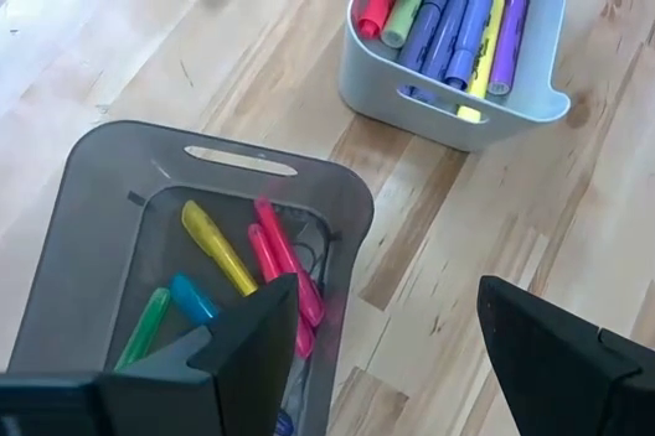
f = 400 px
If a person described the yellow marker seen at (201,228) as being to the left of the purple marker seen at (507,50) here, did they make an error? No.
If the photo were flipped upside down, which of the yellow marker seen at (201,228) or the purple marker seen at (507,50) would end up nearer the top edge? The yellow marker.
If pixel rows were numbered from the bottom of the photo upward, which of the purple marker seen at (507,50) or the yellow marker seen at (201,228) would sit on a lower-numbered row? The yellow marker.
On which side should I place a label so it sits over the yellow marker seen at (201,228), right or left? Left.
